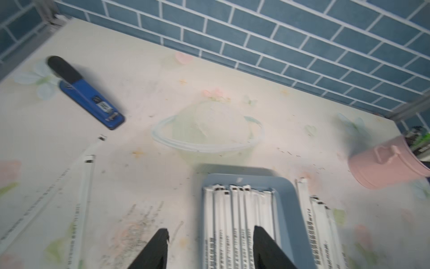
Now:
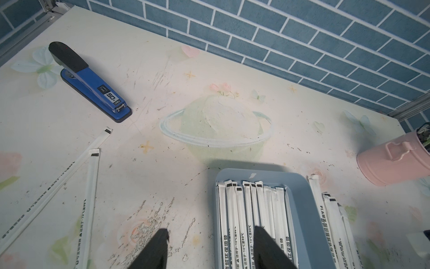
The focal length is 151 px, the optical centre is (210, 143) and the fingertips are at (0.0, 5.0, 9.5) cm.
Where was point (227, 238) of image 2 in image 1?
[213, 240]
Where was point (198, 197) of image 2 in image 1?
[186, 201]
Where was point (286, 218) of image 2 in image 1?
[272, 221]
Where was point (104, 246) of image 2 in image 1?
[95, 247]
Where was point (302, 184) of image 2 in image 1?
[289, 188]
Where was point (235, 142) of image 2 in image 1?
[225, 147]
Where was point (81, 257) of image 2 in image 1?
[74, 257]
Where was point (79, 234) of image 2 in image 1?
[72, 237]
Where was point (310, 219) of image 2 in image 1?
[295, 222]
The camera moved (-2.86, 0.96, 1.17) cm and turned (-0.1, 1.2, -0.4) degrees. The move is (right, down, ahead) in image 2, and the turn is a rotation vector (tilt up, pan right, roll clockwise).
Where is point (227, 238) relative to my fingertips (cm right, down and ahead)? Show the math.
In image 1: (213, 240)
Lens distortion: small
With the camera's turn undone = (213, 240) rotated by (0.1, -1.2, 0.4) degrees = (209, 240)
Parallax in x = 209 - 227 = -18 px
Pixels from centre = 209 - 210 = -1 px
Depth = (focal length * move right - pixels from centre * move ahead) / parallax = (151 * (-2.86) - (-1) * 1.17) / (-18) = (-431.86 - (-1.17)) / (-18) = -430.69 / (-18) = 23.9 cm
Right of the camera: about 2.8 cm
Down from the camera: about 14.0 cm
Offset = (right, down, depth) - fingertips = (2.8, 14.0, 23.9) - (0.0, 5.0, 9.5) = (2.8, 9.0, 14.4) cm
Would the fingertips close on that exact spot? no
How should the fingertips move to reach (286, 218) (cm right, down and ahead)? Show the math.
In image 1: (272, 221)
Lens distortion: small
With the camera's turn undone = (272, 221) rotated by (0.1, -1.2, 0.4) degrees = (268, 220)
Parallax in x = 268 - 286 = -18 px
Pixels from centre = 268 - 210 = 58 px
Depth = (focal length * move right - pixels from centre * move ahead) / parallax = (151 * (-2.86) - 58 * 1.17) / (-18) = (-431.86 - 67.86) / (-18) = -499.72 / (-18) = 27.8 cm
Right of the camera: about 14.2 cm
Down from the camera: about 12.9 cm
Offset = (right, down, depth) - fingertips = (14.2, 12.9, 27.8) - (0.0, 5.0, 9.5) = (14.2, 7.9, 18.3) cm
Would the fingertips close on that exact spot? no
